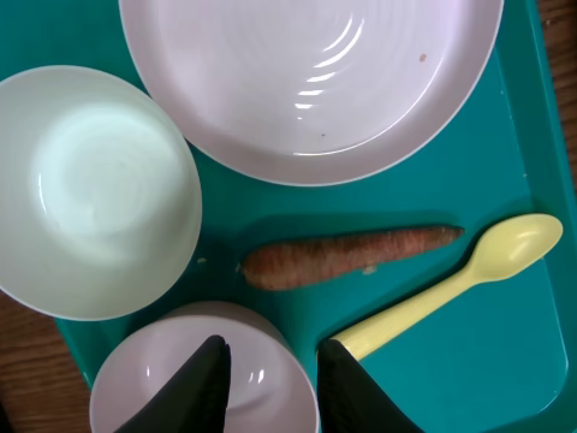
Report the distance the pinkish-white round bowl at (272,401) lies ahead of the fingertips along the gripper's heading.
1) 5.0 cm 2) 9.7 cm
2
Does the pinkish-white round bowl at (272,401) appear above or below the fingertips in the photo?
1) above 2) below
2
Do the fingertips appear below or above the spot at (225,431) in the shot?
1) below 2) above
2
